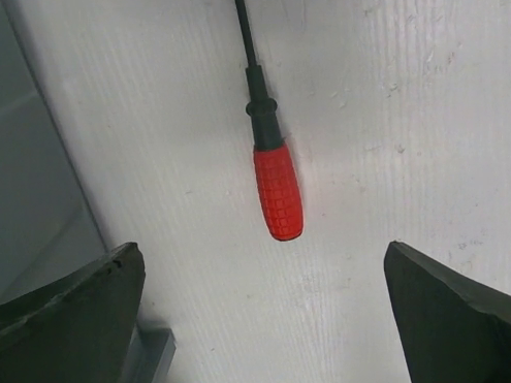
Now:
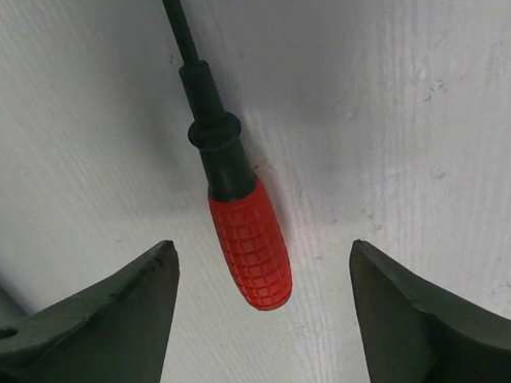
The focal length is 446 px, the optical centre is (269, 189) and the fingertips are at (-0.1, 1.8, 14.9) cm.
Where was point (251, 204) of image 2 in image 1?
[279, 154]
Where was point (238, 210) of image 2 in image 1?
[271, 157]
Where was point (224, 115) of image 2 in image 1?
[268, 98]
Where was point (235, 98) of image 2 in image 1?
[275, 90]
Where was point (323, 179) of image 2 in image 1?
[326, 149]
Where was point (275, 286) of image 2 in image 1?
[291, 219]
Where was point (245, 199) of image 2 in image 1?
[275, 150]
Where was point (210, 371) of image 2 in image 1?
[235, 322]
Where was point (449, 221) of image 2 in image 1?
[411, 187]
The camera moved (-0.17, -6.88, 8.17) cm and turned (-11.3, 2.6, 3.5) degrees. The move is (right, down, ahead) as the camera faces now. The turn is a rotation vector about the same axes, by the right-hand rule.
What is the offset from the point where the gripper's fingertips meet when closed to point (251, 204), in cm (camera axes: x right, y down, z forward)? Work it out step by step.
Match in image 1: (279, 154)
Lens distortion: small
With the camera's turn undone = (279, 154) rotated by (11.3, -2.6, -3.5) degrees = (254, 63)
Parallax in y = 63 - 204 = -141 px
Pixels from centre = 63 - 189 = -126 px
Depth = (focal length * move down - pixels from centre * move ahead) / parallax = (446 * (-6.88) - (-126) * 8.17) / (-141) = (-3068.48 - (-1029.42)) / (-141) = -2039.06 / (-141) = 14.5 cm
Right of the camera = (x - centre x) * depth / focal length = (251 - 269) * 14.5 / 446 = -0.6 cm
Down from the camera = (y - centre y) * depth / focal length = (204 - 189) * 14.5 / 446 = 0.5 cm
Offset = (right, down, depth) - fingertips = (-0.6, 0.5, 14.5) - (-0.1, 1.8, 14.9) = (-0.5, -1.3, -0.4) cm
Is that point where the fingertips would close? maybe
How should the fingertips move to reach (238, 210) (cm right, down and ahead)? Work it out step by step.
Match in image 1: (271, 157)
Lens distortion: small
With the camera's turn undone = (271, 157) rotated by (11.3, -2.6, -3.5) degrees = (246, 67)
Parallax in y = 67 - 210 = -143 px
Pixels from centre = 67 - 189 = -122 px
Depth = (focal length * move down - pixels from centre * move ahead) / parallax = (446 * (-6.88) - (-122) * 8.17) / (-143) = (-3068.48 - (-996.74)) / (-143) = -2071.74 / (-143) = 14.5 cm
Right of the camera = (x - centre x) * depth / focal length = (238 - 269) * 14.5 / 446 = -1.0 cm
Down from the camera = (y - centre y) * depth / focal length = (210 - 189) * 14.5 / 446 = 0.7 cm
Offset = (right, down, depth) - fingertips = (-1.0, 0.7, 14.5) - (-0.1, 1.8, 14.9) = (-0.9, -1.1, -0.4) cm
Is that point where the fingertips would close? maybe
